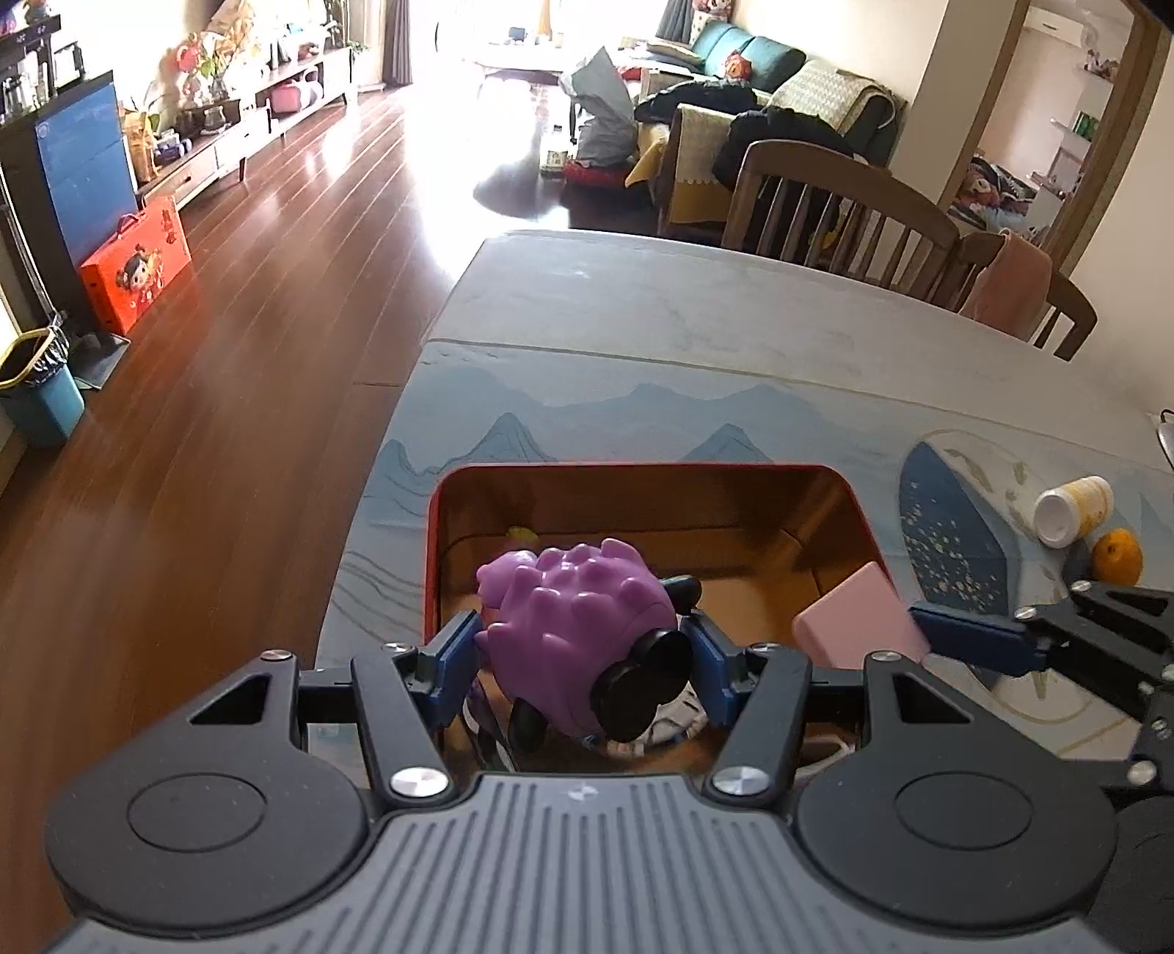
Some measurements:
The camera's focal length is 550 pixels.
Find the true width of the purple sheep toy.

46 millimeters

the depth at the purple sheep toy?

118 millimeters

